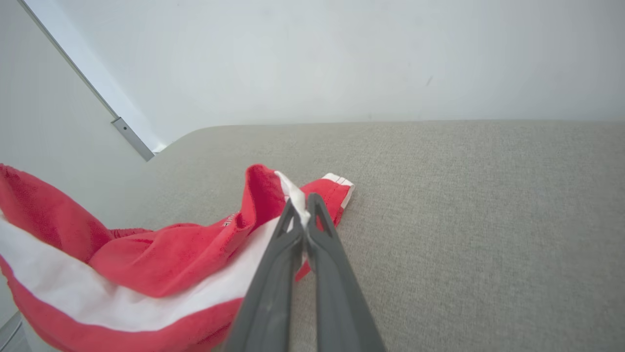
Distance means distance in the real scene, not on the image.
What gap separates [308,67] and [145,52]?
1.933ft

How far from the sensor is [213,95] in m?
0.720

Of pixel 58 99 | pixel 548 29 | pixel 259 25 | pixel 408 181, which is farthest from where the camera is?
pixel 58 99

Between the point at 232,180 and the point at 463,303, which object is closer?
the point at 463,303

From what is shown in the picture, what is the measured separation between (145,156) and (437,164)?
4.369 ft

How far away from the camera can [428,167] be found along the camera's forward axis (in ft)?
0.851

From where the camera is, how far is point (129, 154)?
3.671ft

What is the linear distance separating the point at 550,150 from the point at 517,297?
0.174 m

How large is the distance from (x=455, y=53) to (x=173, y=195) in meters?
0.520

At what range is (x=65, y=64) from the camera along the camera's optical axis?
0.871 metres

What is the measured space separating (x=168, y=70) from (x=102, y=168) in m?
0.616

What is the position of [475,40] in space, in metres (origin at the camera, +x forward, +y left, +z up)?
(0.362, -0.256, 0.245)

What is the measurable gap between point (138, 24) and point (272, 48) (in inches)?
18.66

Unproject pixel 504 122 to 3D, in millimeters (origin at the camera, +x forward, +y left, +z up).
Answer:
(293, -242, 93)

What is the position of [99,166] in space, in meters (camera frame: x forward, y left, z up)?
(1.016, 0.932, 0.130)

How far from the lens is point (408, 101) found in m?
0.473

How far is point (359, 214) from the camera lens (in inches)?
9.34

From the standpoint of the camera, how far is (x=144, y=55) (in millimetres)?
746

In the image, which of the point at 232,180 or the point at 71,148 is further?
the point at 71,148

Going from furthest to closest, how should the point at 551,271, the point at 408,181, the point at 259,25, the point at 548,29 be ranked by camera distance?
the point at 259,25 > the point at 548,29 > the point at 408,181 > the point at 551,271

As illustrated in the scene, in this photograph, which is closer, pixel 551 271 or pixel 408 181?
pixel 551 271

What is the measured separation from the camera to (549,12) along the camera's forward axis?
301mm

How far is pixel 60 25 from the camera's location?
81.8cm
